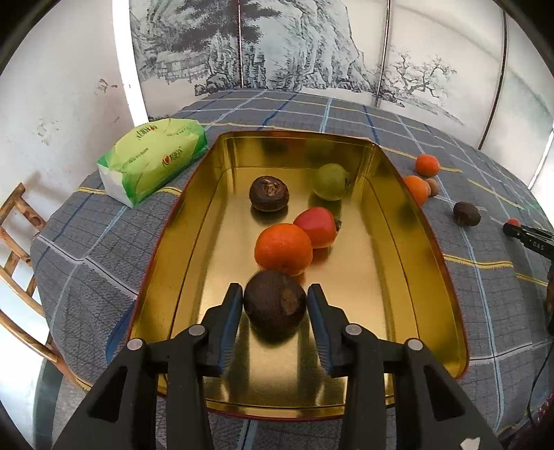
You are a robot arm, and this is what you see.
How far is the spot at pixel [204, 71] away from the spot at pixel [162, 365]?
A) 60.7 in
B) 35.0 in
B
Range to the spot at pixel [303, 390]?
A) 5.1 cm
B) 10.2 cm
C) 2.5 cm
B
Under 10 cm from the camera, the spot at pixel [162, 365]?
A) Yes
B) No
A
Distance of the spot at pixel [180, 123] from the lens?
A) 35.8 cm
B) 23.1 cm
B
